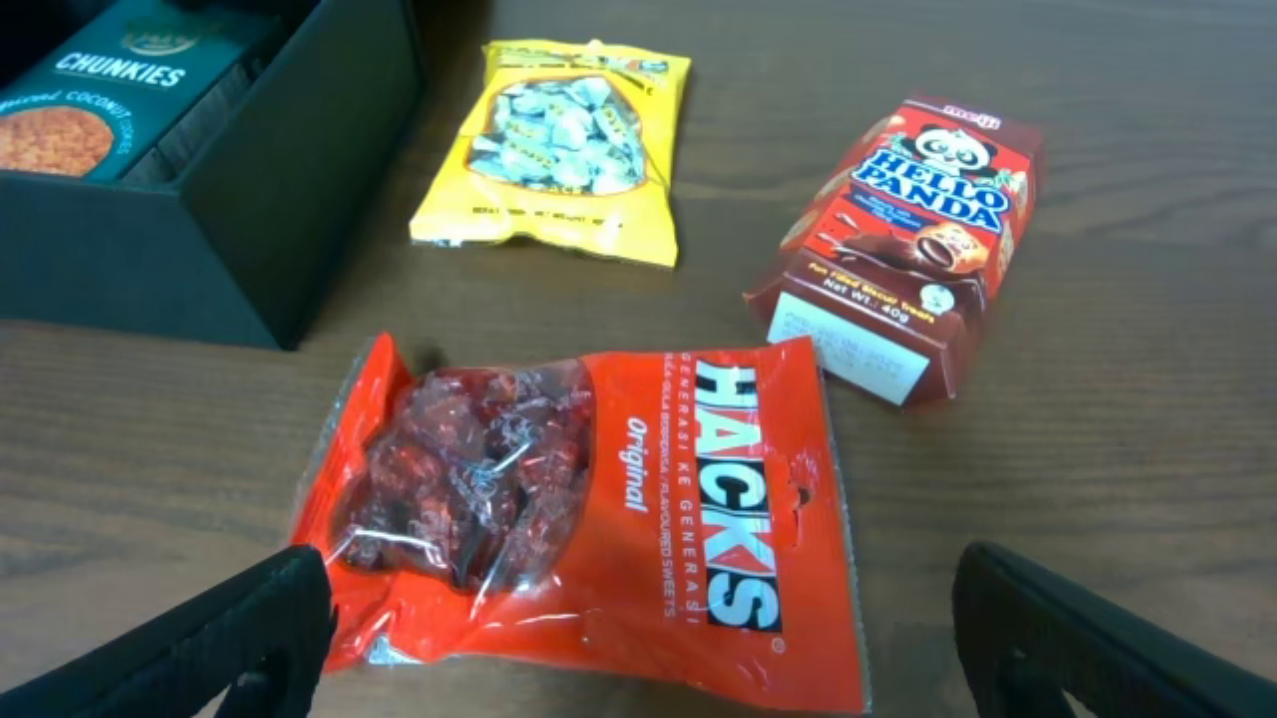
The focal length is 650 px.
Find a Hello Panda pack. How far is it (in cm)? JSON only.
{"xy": [902, 240], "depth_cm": 23.3}
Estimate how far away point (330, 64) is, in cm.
25.1
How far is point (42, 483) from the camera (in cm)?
21.3
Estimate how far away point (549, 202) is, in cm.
26.9
